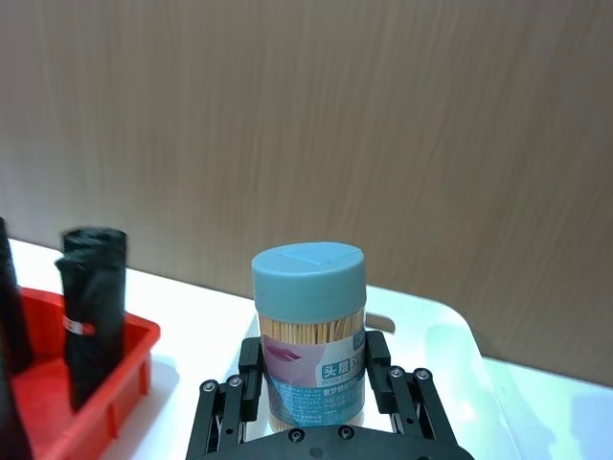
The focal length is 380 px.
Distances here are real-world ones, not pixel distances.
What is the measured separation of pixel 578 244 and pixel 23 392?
0.56 meters

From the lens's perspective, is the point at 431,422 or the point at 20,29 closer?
the point at 431,422

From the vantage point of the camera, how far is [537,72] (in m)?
0.34

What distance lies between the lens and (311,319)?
0.425 ft

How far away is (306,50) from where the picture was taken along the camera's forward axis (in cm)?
37.4

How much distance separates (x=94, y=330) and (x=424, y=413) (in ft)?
0.88

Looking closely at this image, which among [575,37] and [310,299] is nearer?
[310,299]

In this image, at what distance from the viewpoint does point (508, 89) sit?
1.162 feet

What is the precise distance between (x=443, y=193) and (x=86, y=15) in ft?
1.40

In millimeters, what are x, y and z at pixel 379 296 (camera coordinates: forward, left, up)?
(369, -74, -65)

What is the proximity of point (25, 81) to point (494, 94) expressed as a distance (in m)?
0.52

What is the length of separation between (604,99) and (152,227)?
0.51 m

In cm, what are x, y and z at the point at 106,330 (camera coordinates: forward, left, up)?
(30.3, 16.0, -8.0)

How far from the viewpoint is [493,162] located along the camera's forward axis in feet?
1.26

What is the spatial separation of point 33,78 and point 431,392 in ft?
1.74

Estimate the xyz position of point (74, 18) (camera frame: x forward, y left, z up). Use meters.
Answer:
(0.403, 0.248, 0.229)

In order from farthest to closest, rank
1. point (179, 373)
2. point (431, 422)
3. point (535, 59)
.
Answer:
1. point (179, 373)
2. point (535, 59)
3. point (431, 422)

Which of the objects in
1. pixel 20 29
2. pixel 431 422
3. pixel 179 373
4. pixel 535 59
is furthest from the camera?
pixel 20 29

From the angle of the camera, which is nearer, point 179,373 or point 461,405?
point 461,405

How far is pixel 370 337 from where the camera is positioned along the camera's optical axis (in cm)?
14.9

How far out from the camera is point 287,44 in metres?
0.38

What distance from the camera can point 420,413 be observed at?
0.422 feet

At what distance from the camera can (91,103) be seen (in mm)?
439
